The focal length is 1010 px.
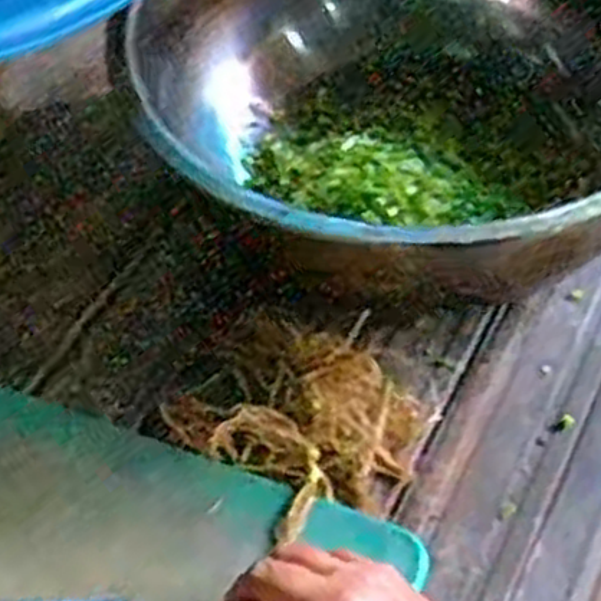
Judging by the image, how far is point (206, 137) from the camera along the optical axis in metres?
0.696

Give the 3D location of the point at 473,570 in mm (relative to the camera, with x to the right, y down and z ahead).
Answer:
(92, 144, 556)

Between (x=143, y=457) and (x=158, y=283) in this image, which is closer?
(x=143, y=457)

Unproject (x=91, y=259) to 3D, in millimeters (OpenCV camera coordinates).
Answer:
(-137, -27, 656)

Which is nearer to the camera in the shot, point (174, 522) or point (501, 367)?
point (174, 522)

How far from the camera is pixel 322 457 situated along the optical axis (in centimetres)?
58.3

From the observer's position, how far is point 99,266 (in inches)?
25.73

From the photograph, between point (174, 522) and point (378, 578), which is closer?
point (378, 578)

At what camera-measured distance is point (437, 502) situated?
1.892ft

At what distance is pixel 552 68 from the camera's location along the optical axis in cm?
70.2

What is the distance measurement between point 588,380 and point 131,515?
28.4 centimetres

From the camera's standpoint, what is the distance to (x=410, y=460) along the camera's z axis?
0.598 meters

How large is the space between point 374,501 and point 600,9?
358 mm

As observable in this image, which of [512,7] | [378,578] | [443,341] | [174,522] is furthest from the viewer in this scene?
[512,7]

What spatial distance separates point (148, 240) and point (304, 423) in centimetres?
16.4

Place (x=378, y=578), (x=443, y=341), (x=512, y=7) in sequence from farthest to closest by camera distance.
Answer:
(x=512, y=7)
(x=443, y=341)
(x=378, y=578)

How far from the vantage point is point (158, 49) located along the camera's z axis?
0.693 meters

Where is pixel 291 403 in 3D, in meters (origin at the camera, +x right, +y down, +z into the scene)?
(-0.006, 0.059, 0.589)

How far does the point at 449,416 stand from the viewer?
0.609 meters

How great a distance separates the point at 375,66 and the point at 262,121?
0.311 ft

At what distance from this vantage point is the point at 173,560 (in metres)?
0.557

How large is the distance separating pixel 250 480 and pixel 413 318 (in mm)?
146

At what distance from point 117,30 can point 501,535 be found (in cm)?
37.8
